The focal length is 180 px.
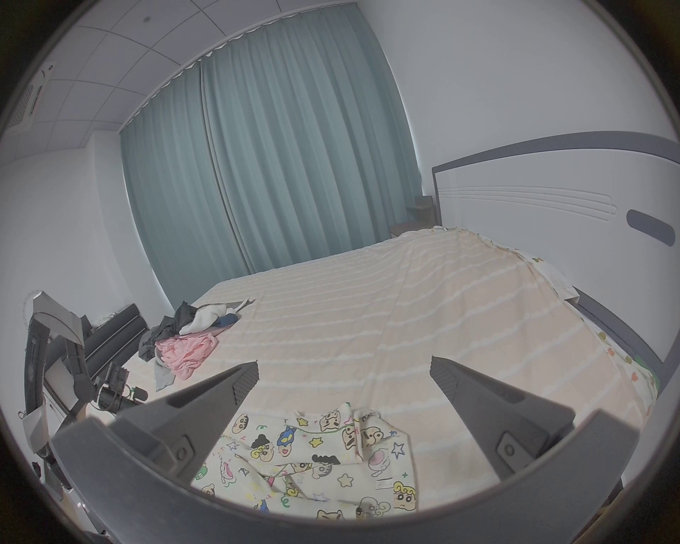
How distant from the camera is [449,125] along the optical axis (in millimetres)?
745

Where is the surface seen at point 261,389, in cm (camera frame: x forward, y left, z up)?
(39.0, 19.6, -29.4)

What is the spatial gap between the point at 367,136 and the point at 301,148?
0.564 metres

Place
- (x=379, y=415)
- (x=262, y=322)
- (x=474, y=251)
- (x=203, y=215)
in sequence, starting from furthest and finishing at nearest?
(x=203, y=215), (x=262, y=322), (x=474, y=251), (x=379, y=415)

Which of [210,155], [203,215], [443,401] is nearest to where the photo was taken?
[443,401]

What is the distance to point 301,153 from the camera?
1.342m

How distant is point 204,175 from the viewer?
1.386m

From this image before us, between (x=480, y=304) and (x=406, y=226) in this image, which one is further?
(x=406, y=226)

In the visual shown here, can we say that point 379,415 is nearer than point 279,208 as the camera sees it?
Yes

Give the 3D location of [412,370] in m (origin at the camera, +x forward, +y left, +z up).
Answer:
(0.340, -0.152, -0.205)

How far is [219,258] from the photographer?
1.694 meters

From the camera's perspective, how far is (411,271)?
663 mm

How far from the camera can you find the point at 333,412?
284mm

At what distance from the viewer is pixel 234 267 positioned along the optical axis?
5.645ft

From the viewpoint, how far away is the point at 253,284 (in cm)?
119.8

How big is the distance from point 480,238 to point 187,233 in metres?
2.440

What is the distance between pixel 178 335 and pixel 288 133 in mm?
1588

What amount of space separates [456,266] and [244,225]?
1.703 m

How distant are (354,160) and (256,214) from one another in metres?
0.981

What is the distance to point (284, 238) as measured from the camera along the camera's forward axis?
162.5 centimetres

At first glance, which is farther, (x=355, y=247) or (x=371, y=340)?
(x=355, y=247)

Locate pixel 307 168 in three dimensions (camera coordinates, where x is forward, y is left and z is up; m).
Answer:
(1.391, 0.266, 0.867)

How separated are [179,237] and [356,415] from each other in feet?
7.731
